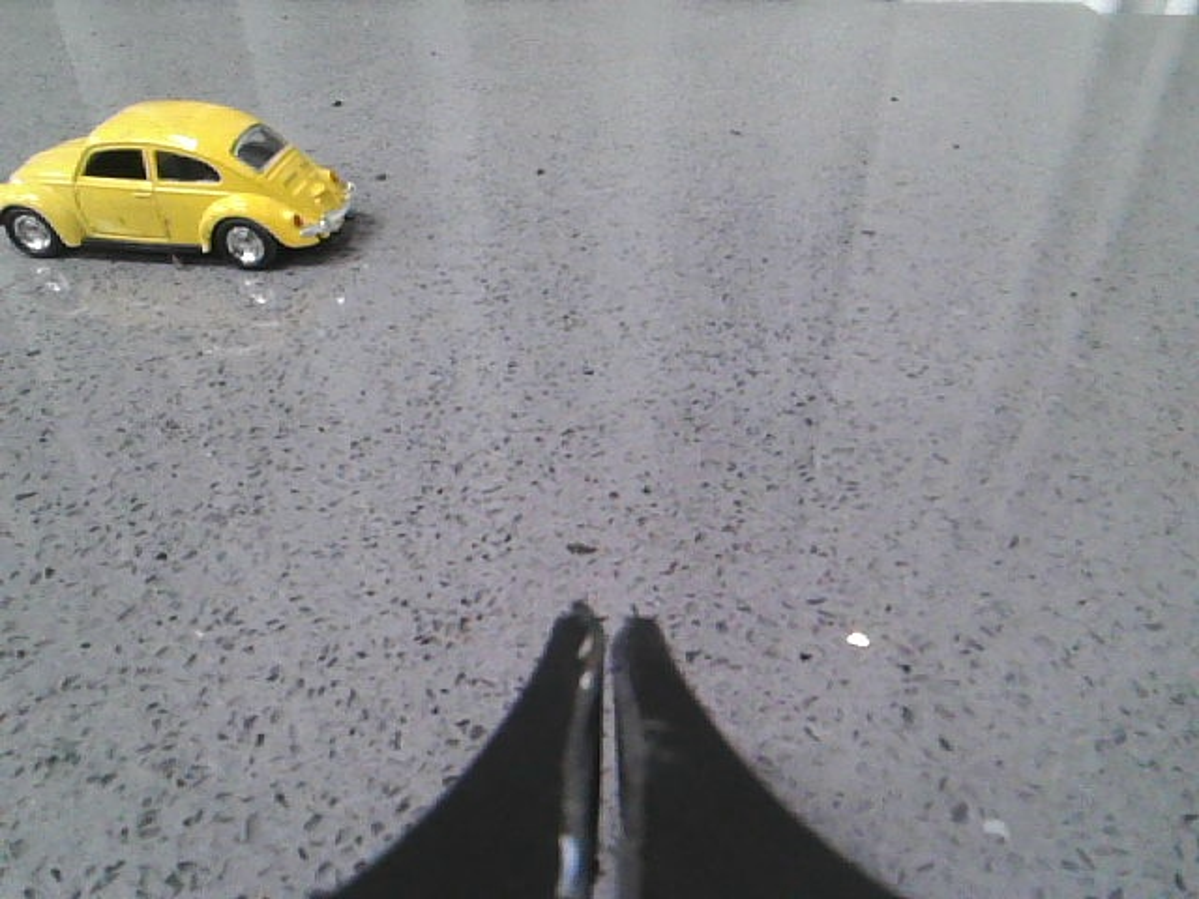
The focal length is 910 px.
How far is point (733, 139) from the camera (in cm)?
38.4
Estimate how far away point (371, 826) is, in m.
0.142
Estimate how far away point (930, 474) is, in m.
0.210
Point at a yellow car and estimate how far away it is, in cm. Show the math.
Position in the image: (177, 173)
Edges: (173, 250), (181, 102)
Apparent size = √((181 − 173)² + (250 − 102)²) = 148 px
Physical size ≈ 4.6 cm
Distance = focal length × physical size ÷ apparent size = 910 × 4.6 ÷ 148 = 28.3 cm
